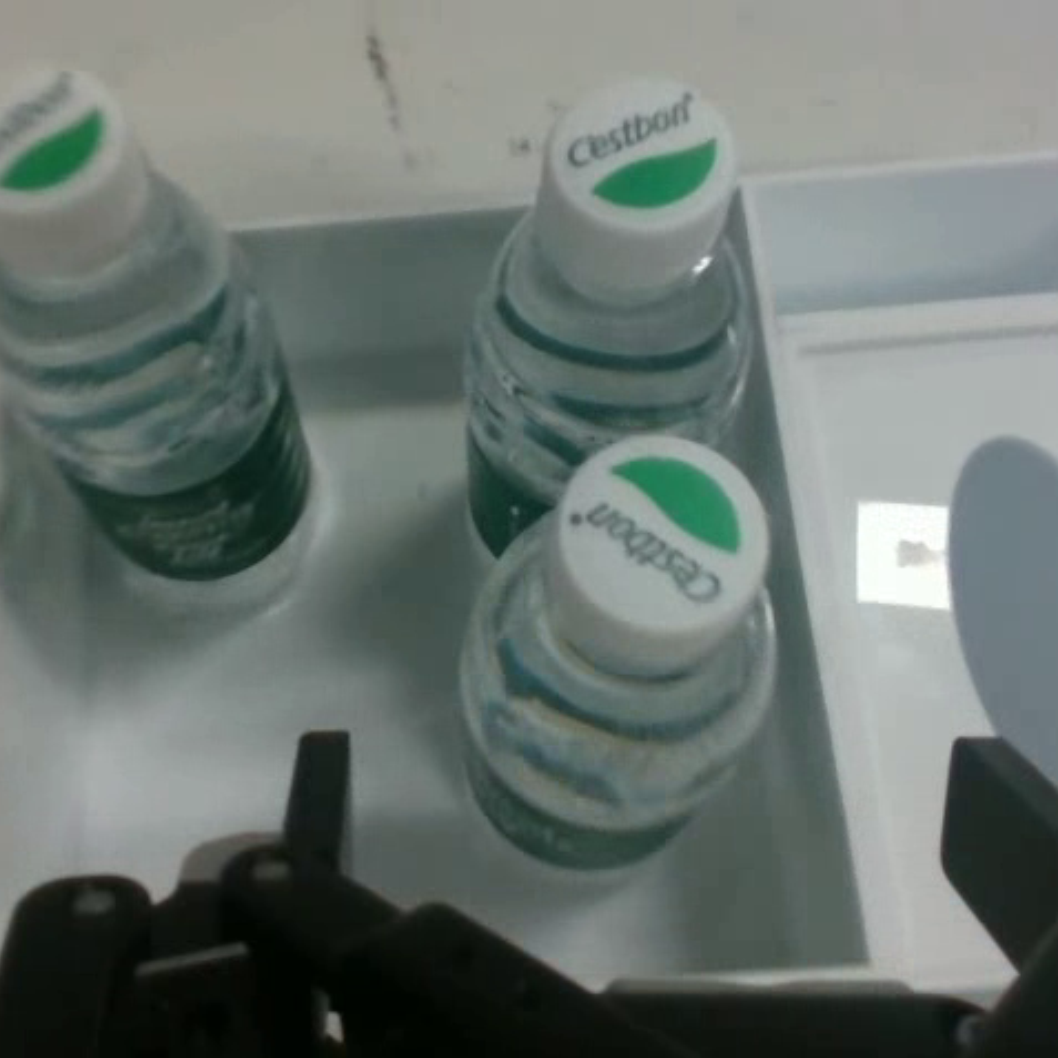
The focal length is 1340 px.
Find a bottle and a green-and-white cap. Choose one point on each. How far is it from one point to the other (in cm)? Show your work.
Bottle: at (611, 331), depth ~ 25.9 cm
Green-and-white cap: at (49, 176), depth ~ 22.9 cm
Gap in the image plane ~ 10.2 cm
Depth gap = 25.9 - 22.9 = 3.0 cm
Distance = sqrt(gap in the image plane**2 + depth gap**2) = sqrt(10.2**2 + 3.0**2) = 10.6 cm
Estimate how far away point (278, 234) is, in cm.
36.0
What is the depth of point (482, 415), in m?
0.304
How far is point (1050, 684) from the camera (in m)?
0.312
